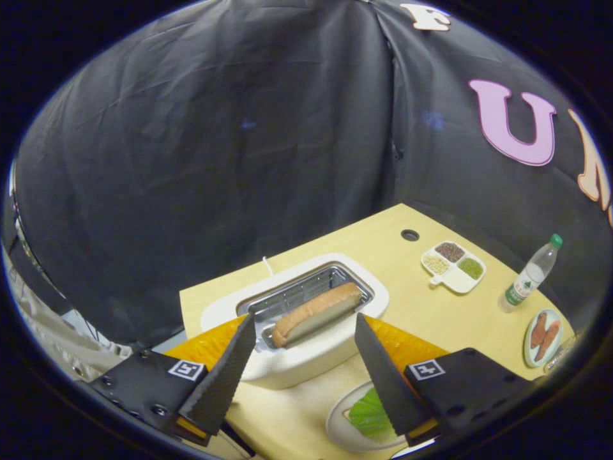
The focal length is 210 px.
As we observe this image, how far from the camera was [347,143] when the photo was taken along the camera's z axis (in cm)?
72.9

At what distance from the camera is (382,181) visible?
84.5 cm

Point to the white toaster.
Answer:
(295, 358)

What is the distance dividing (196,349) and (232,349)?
0.066 ft

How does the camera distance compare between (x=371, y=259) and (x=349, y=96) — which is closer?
(x=371, y=259)

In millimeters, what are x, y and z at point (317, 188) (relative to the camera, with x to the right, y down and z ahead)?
(42, -183, 796)

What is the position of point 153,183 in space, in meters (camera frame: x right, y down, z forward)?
(-0.459, -0.167, 0.491)

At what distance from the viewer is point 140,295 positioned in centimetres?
62.8

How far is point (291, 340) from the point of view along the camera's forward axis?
160 millimetres

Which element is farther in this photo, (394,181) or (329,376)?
(394,181)

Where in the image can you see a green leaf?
(370,415)

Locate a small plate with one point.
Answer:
(543, 337)

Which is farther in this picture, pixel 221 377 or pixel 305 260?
pixel 305 260

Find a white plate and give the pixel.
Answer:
(340, 425)

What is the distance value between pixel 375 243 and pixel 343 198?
0.38 metres

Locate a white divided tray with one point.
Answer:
[453,266]

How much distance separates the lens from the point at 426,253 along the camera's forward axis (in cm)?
45.2

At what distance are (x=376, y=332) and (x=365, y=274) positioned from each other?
0.13 metres

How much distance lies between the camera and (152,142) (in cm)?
42.2

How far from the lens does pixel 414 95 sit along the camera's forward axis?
1.785ft

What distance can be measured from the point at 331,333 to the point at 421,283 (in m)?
0.32

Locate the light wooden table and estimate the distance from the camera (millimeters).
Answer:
(410, 300), 367 millimeters

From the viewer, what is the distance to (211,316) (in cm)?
19.5
